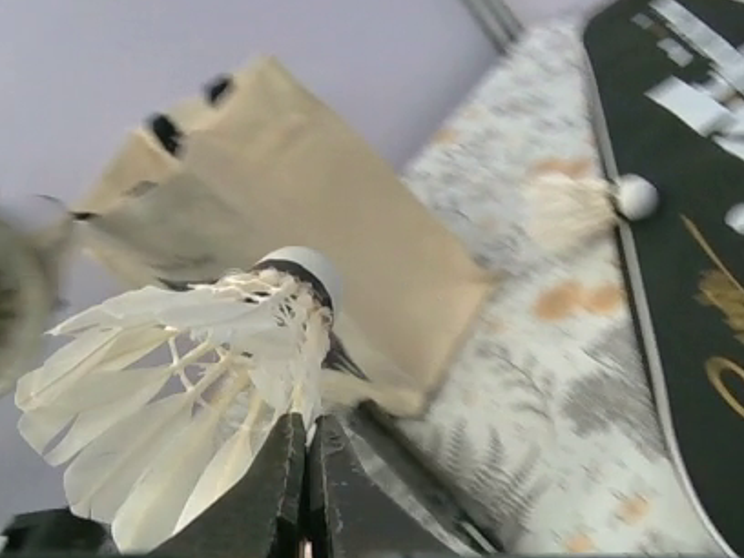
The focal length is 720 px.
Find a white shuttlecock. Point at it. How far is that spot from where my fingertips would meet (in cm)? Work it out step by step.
Where the fingertips would meet: at (305, 434), depth ≈ 14.9 cm
White shuttlecock: at (571, 206), depth ≈ 50.3 cm
Forward = object depth − fingertip depth = 50.3 − 14.9 = 35.4 cm
Right of the fingertips ≈ 18.4 cm
Down from the fingertips ≈ -11.4 cm
Total distance = √(forward² + right² + down²) = √(35.4² + 18.4² + (-11.4)²) = 41.5 cm
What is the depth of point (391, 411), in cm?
56.2
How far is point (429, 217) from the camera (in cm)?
54.6
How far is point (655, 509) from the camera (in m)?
0.362
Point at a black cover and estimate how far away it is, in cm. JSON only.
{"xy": [741, 88], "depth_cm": 50.5}
